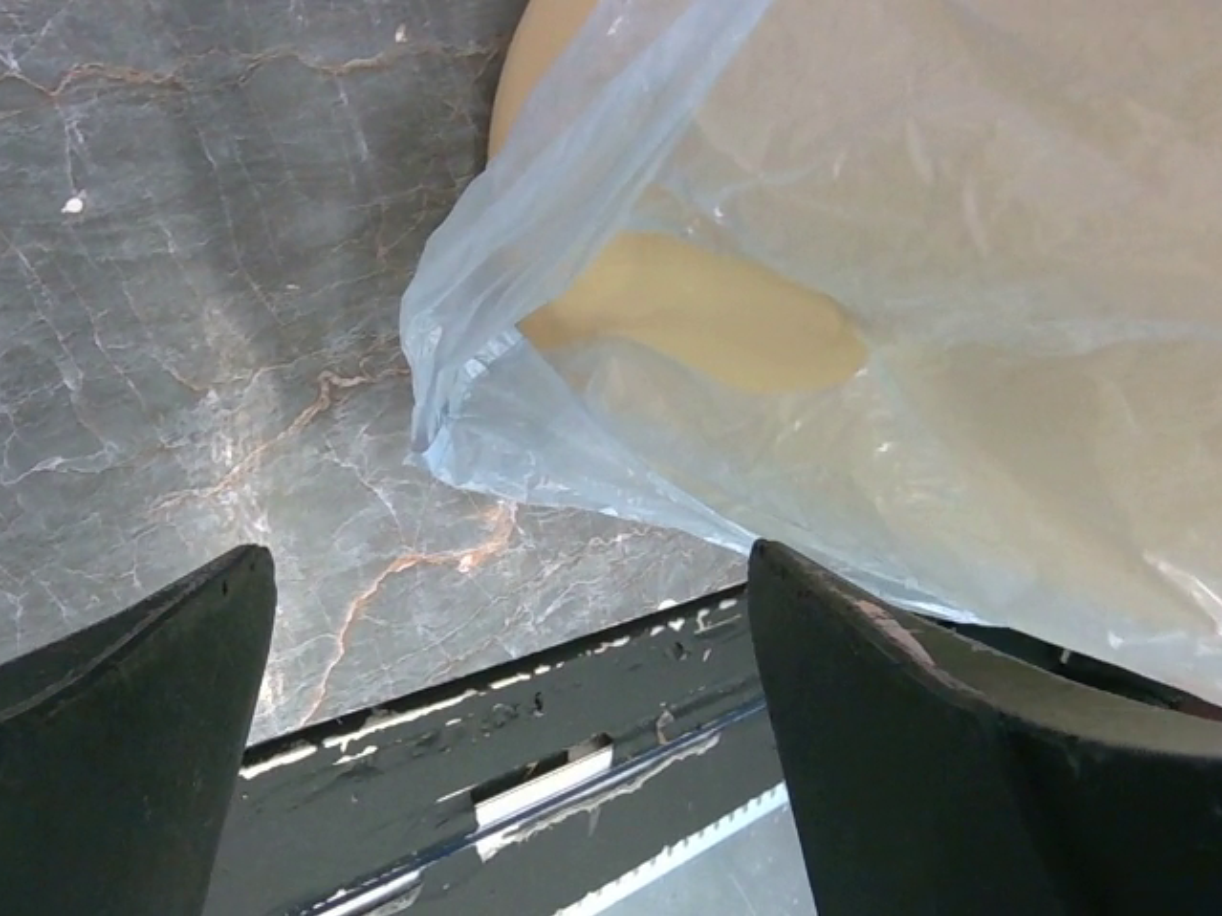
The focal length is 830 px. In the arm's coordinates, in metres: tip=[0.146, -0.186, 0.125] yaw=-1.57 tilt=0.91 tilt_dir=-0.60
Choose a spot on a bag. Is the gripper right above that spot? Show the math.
Bag: pixel (861, 295)
Where the gripper would land: (275, 469)
Error right in the image ≈ 0.050 m
Error up in the image ≈ 0.048 m
Image right, in the arm's axes = (cos(yaw), sin(yaw)) = (cos(-1.57), sin(-1.57)) = (0.001, -1.000)
Image up, in the arm's axes = (-sin(yaw), cos(yaw)) = (1.000, 0.001)
Move = error right × image right + error up × image up = 0.050 × (0.001, -1.000) + 0.048 × (1.000, 0.001) = (0.048, -0.050) m
Target = tip + move = (0.146, -0.186) + (0.048, -0.050) = (0.194, -0.236) m
Distance to move = √(0.048² + (-0.050)²) = 0.069 m
Lined up (within 0.02 m)? 0.069 ≥ 0.02, so no
